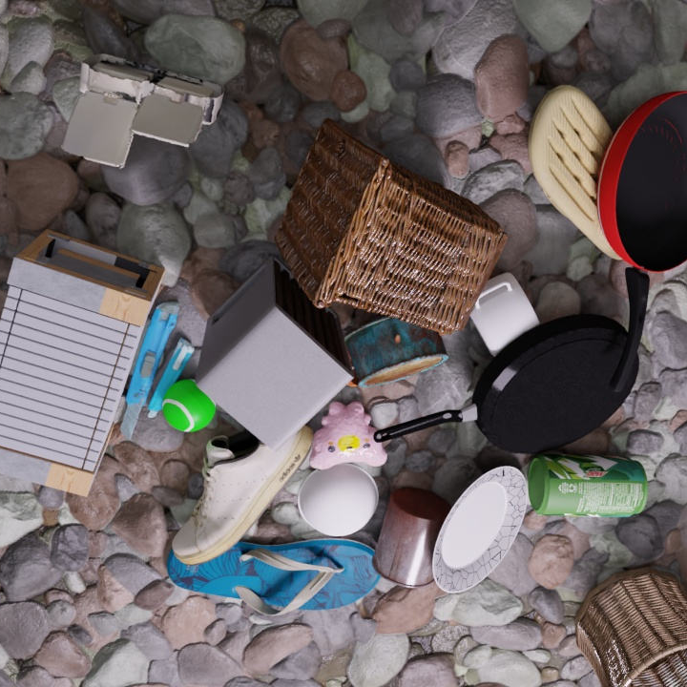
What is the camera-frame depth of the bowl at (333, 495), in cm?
117.8
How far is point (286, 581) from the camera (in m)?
1.165
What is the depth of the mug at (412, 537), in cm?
119.1
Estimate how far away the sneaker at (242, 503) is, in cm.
111.5
